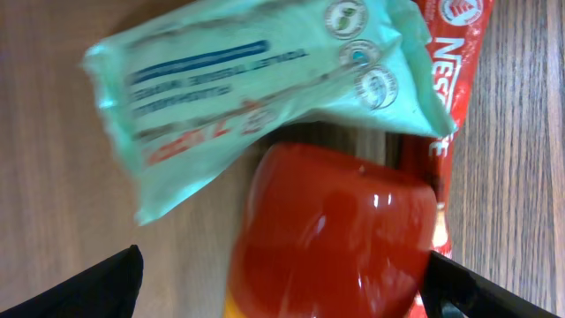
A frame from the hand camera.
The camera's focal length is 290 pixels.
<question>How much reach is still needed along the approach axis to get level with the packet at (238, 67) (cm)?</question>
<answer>Approx. 2.8 cm.</answer>
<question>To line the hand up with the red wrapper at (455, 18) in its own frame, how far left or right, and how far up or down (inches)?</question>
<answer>Right: 2.5 in, up: 2.9 in.</answer>
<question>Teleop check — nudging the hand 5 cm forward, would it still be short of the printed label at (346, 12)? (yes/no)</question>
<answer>No.</answer>
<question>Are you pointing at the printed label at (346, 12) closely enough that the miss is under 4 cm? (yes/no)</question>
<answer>No.</answer>
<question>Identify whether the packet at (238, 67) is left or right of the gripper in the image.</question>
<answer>Left.</answer>
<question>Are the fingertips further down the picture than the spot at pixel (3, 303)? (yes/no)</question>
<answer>No.</answer>
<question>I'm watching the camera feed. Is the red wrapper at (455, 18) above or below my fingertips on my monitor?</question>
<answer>Above.</answer>
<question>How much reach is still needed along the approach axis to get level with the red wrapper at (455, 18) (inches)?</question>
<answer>Approx. 1.7 in.</answer>
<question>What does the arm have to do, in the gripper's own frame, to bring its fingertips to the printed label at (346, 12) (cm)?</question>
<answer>Right: 2.2 cm, up: 7.6 cm, forward: 3.5 cm.</answer>
